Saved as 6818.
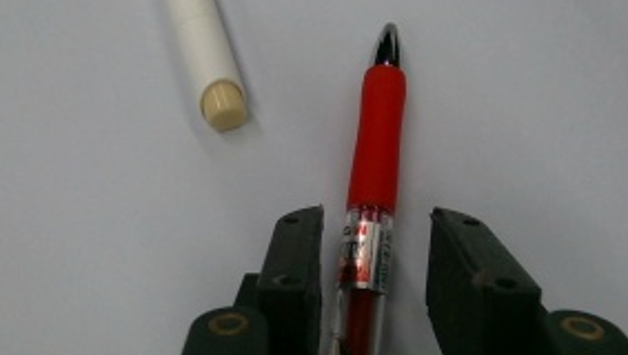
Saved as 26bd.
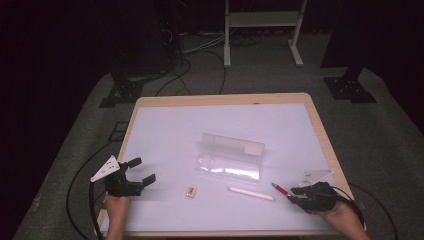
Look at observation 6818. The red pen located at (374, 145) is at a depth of 11.8 cm.
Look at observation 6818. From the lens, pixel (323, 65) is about 13.7 cm away.
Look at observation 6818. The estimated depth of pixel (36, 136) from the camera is 12.9 cm.
